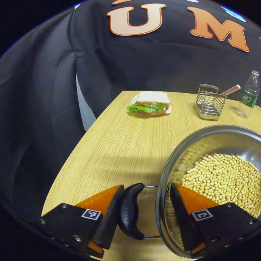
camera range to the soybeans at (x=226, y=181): 5.3 inches
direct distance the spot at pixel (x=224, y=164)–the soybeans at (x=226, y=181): 1.7 inches
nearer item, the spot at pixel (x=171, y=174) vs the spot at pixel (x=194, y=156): The spot at pixel (x=171, y=174)
